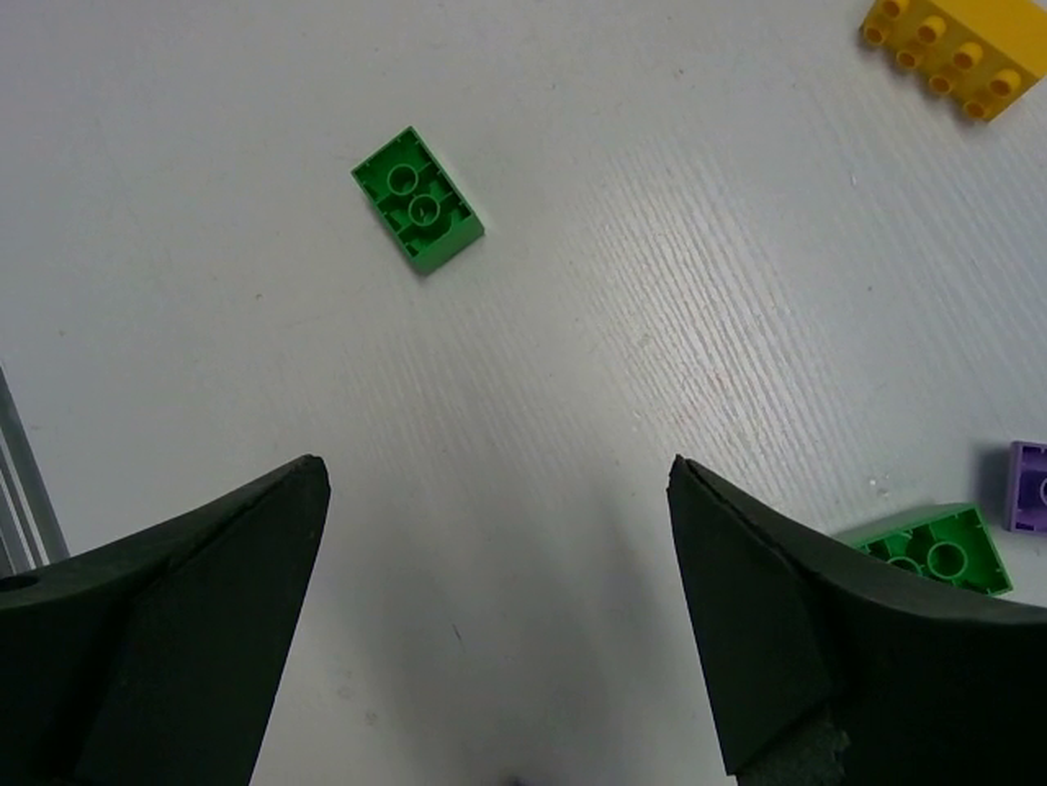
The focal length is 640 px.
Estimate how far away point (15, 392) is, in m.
0.304
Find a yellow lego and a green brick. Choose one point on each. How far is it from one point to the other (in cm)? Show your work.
Yellow lego: pixel (979, 49), depth ≈ 22.3 cm
Green brick: pixel (431, 220), depth ≈ 26.5 cm
Gap in the image plane ≈ 20.4 cm
Depth gap = 26.5 − 22.3 = 4.2 cm
Straight-line distance = √(gap in the image plane² + depth gap²) = √(20.4² + 4.2²) = 20.8 cm
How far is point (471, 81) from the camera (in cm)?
27.8
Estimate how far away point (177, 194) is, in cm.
29.7
